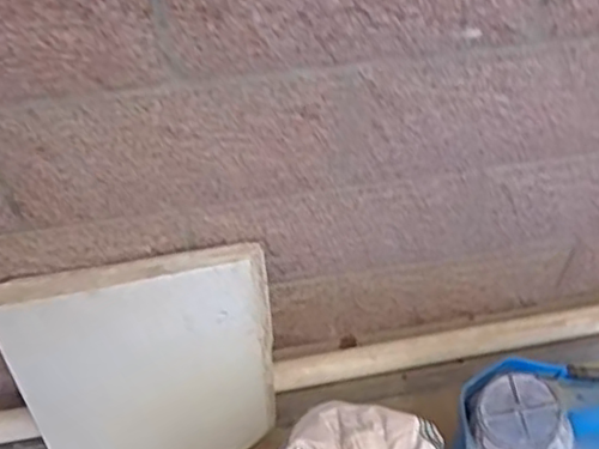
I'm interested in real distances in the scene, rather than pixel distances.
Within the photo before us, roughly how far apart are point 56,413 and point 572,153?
2.831 ft

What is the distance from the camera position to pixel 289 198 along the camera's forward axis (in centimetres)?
103.0

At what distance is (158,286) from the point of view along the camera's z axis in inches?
41.21

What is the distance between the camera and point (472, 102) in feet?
3.10

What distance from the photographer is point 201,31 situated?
798mm

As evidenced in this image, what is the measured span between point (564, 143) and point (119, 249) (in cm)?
63.1

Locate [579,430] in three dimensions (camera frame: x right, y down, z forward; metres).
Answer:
(0.335, 0.247, 0.882)

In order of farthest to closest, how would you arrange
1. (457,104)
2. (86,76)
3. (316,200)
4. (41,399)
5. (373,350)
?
(373,350), (41,399), (316,200), (457,104), (86,76)

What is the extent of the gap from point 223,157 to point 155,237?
6.80 inches

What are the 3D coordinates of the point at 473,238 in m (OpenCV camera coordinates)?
(0.274, 0.023, 1.180)

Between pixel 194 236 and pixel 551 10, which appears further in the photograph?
pixel 194 236

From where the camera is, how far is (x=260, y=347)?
3.802 ft

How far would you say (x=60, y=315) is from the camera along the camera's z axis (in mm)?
1043

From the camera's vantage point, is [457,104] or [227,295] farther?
[227,295]

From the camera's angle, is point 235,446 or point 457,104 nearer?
point 457,104

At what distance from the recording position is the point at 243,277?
3.487 ft

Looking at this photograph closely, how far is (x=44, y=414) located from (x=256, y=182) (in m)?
0.52

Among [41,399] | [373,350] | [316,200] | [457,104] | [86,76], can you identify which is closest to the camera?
[86,76]

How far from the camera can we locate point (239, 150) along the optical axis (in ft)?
3.09

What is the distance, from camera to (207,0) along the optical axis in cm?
76.9

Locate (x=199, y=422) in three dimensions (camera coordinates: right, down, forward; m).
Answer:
(-0.164, 0.327, 1.246)

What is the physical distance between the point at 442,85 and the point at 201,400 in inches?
24.97

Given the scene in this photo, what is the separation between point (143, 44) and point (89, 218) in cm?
28.8
